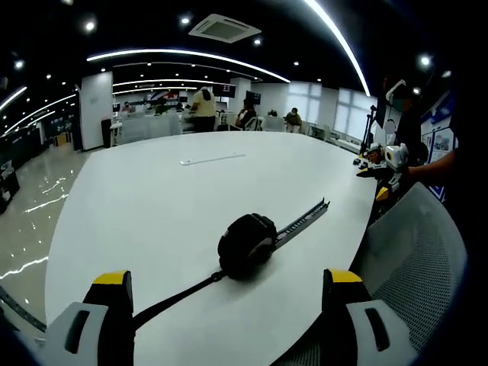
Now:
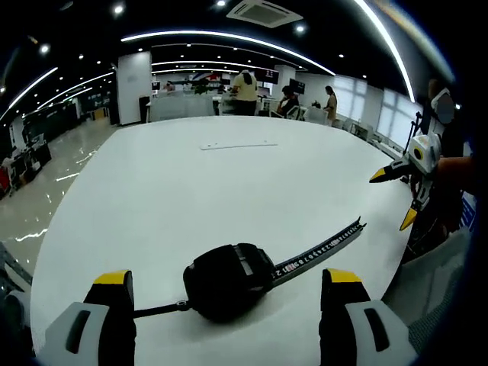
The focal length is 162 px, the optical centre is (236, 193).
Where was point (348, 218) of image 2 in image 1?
[316, 200]
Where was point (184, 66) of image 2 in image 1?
[143, 86]
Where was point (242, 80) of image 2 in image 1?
[202, 96]
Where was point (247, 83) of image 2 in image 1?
[206, 99]
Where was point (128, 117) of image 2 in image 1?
[91, 142]
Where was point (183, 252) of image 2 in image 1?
[199, 240]
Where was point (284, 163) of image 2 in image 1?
[254, 169]
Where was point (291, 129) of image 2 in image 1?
[254, 139]
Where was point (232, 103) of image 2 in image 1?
[191, 120]
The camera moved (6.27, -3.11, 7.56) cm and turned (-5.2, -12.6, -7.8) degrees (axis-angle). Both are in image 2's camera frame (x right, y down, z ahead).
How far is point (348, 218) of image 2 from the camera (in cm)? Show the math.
Match in image 1: (316, 200)
Lens distortion: too large to triangulate
Depth by eye ≈ 28.8 cm
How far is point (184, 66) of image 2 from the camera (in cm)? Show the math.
Match in image 1: (143, 86)
Lens distortion: too large to triangulate
Depth by eye ≈ 498.8 cm
